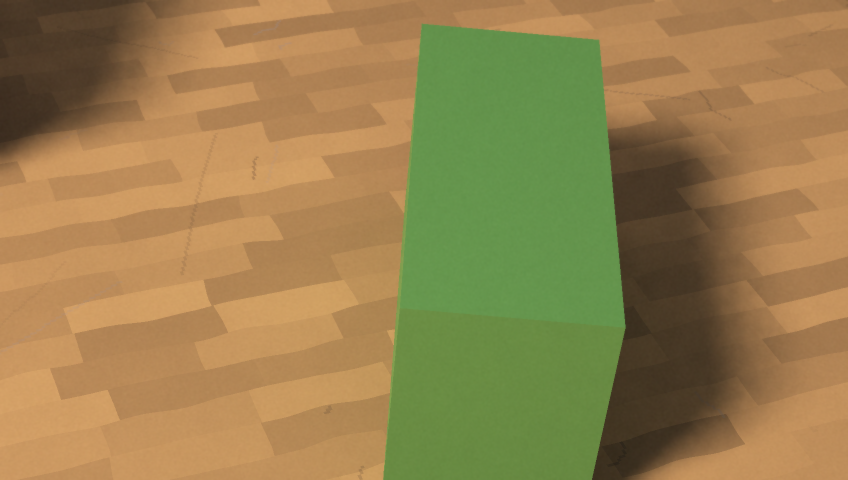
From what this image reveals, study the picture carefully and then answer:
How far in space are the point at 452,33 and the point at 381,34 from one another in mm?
100

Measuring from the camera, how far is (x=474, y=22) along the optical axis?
1.544ft

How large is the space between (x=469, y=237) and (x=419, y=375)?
2.9 cm

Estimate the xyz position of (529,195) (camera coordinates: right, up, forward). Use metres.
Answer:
(0.022, 0.009, 0.318)

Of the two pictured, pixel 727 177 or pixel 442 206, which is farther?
pixel 727 177

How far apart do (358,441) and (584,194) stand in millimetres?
72

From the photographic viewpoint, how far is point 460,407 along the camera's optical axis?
30.4 centimetres

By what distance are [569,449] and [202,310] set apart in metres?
0.099

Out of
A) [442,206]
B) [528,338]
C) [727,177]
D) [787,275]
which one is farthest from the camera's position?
[727,177]

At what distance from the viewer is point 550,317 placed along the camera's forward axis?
289 mm

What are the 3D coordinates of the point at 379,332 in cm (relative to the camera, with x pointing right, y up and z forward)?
(-1.0, -2.1, 36.1)

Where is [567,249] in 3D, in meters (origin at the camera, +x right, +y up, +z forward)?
(0.028, -0.002, 0.305)

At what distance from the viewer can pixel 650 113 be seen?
1.445ft

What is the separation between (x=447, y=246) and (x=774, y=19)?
22.3 cm

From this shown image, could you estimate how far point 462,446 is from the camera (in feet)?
1.019

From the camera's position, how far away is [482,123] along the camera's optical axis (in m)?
0.336

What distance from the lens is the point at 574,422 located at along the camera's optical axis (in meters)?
0.305

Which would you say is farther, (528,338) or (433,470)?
(433,470)

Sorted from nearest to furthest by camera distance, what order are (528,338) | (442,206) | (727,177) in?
(528,338)
(442,206)
(727,177)

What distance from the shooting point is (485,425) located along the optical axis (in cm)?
30.7

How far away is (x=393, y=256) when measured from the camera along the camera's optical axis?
0.382m

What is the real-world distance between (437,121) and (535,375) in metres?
0.067

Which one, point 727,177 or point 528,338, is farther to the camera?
point 727,177
